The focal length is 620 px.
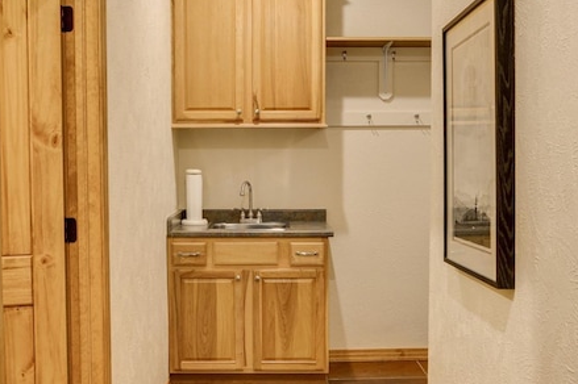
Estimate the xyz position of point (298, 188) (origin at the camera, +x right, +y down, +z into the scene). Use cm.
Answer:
(7, -2, 429)

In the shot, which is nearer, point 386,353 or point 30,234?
point 30,234

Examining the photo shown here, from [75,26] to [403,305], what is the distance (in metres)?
2.93

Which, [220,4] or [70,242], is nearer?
[70,242]

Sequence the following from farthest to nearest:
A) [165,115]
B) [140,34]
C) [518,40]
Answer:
[165,115] > [140,34] > [518,40]

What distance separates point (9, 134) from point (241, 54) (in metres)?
1.90

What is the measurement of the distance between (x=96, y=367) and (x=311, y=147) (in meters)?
2.33

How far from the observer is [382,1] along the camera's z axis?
4205mm

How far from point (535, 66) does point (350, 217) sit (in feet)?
9.83

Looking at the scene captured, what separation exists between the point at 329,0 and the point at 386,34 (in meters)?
0.45

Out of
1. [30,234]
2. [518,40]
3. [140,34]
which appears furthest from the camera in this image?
[140,34]

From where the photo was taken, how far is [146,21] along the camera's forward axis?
318 centimetres

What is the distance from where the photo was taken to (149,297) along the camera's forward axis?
321cm

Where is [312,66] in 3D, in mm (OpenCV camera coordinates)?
(151, -794, 3912)

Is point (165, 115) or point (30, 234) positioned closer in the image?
point (30, 234)

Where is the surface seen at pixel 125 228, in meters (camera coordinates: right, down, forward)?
(-0.70, 0.15, 2.70)

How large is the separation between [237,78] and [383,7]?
1149 mm

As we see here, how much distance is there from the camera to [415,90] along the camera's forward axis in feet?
14.0

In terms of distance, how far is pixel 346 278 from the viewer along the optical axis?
4.33 metres

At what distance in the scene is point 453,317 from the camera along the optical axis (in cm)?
195

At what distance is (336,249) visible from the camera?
14.2 feet

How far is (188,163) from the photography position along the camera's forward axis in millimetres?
4255

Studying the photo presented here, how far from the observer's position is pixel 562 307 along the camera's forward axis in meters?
1.20
